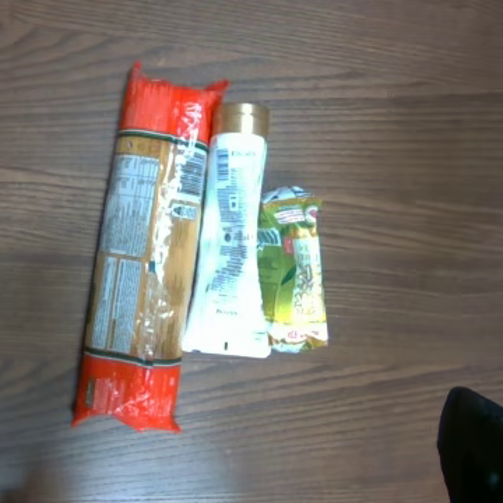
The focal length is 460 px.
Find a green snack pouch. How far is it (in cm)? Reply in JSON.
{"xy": [291, 273], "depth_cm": 37.4}
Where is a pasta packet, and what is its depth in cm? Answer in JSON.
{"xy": [144, 267], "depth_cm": 36.1}
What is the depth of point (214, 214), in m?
0.37
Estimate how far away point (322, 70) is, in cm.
42.8
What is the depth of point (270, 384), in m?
0.42
